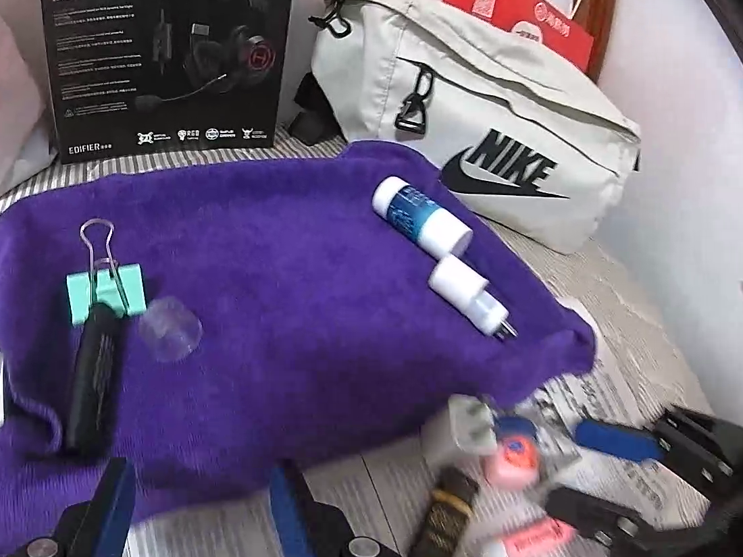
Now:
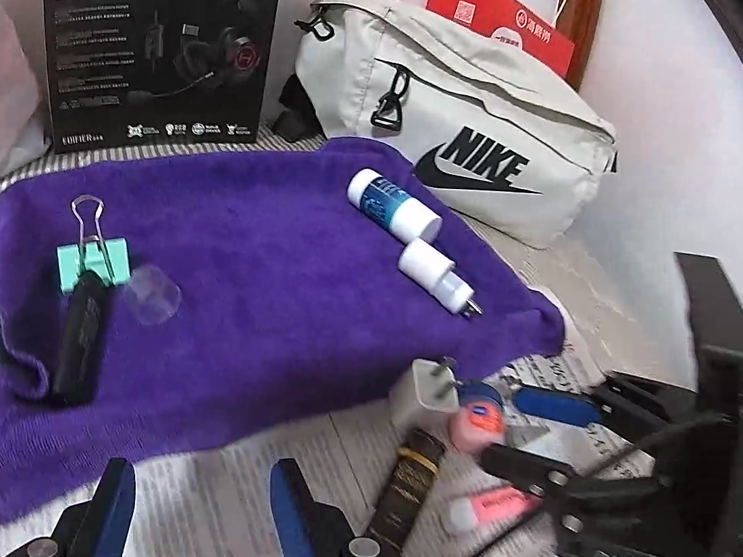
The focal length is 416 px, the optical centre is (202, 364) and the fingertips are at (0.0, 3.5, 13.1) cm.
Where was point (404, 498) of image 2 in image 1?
[437, 545]
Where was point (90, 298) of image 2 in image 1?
[103, 334]
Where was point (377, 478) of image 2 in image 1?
[409, 520]
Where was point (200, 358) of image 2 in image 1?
[224, 396]
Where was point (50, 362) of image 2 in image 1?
[62, 411]
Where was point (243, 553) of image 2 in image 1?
out of view
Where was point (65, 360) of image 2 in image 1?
[78, 408]
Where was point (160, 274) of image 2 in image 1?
[179, 306]
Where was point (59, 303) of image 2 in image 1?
[70, 339]
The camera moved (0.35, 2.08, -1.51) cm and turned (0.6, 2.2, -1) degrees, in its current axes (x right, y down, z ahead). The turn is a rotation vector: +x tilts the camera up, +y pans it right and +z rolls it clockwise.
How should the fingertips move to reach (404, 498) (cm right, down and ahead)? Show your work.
In image 1: (437, 545)
Lens distortion: too large to triangulate
Depth ~ 16.4 cm
Right of the camera ~ 9.1 cm
Down from the camera ~ 6.0 cm
From the fingertips = (right, down, depth) - fingertips = (9.1, 6.0, 16.4) - (0.0, 3.5, 13.1) = (9.1, 2.5, 3.3) cm
Would closing now pinch that exact spot? no
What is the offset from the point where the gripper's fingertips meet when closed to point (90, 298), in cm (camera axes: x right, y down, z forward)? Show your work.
In image 1: (103, 334)
Lens distortion: small
With the camera's turn undone = (103, 334) rotated by (-0.6, -2.2, 1) degrees = (87, 336)
Disparity in y = 336 - 298 = 38 px
Pixels from centre = 336 - 364 = -28 px
Depth = (focal length * move down - pixels from centre * move ahead) / disparity = (416 * 2.08 - (-28) * (-1.51)) / 38 = (865.28 - 42.28) / 38 = 823 / 38 = 21.7 cm
Right of the camera ~ -6.1 cm
Down from the camera ~ -3.6 cm
From the fingertips = (right, down, depth) - fingertips = (-6.1, -3.6, 21.7) - (0.0, 3.5, 13.1) = (-6.1, -7.1, 8.6) cm
Would closing now pinch that exact spot? no
